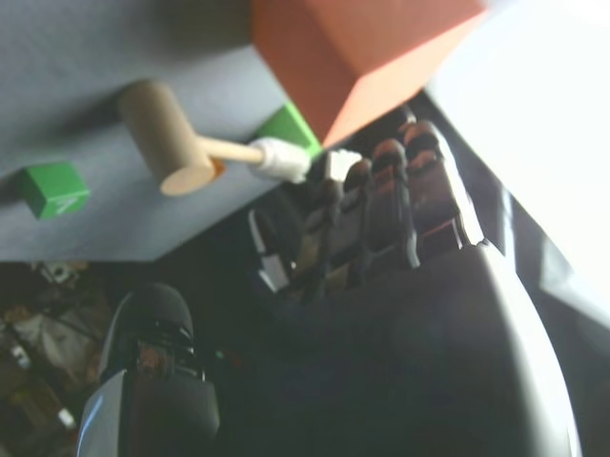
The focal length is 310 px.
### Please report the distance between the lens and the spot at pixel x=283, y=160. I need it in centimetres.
36.7 cm

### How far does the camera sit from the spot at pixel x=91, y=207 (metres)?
0.341 m

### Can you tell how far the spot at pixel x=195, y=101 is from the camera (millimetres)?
286 mm

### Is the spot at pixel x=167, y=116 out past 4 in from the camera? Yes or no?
yes

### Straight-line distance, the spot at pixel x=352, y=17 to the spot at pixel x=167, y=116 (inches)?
5.5 in

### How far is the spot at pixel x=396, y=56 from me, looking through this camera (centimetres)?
17.3 cm

